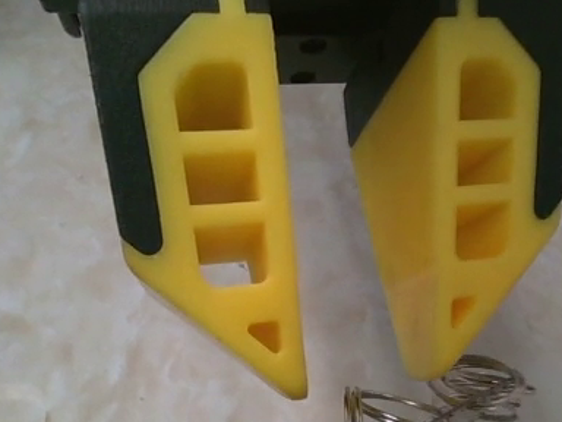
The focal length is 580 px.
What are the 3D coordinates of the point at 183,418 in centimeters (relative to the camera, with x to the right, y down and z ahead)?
(-4.4, 9.5, 26.1)

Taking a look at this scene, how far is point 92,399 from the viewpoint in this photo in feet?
0.856

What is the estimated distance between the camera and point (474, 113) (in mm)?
105

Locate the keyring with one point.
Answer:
[460,403]

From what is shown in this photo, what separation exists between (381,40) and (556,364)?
0.894 feet

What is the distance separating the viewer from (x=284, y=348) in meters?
0.093

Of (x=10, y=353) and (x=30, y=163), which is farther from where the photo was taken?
(x=30, y=163)

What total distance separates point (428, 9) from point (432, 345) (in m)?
0.058

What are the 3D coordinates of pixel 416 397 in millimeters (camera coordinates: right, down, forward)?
(70, 97, 287)

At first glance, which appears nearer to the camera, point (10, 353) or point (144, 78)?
point (144, 78)

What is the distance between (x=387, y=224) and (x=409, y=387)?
196mm

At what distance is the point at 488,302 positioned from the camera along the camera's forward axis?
100 millimetres

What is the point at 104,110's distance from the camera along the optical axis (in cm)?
8.6

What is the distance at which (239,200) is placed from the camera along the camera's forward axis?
0.102 meters

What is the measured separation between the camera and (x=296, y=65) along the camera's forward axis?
14.3 cm

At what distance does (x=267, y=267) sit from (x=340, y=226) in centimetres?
27.2

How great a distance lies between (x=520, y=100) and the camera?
0.315 ft

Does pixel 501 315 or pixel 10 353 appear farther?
pixel 501 315
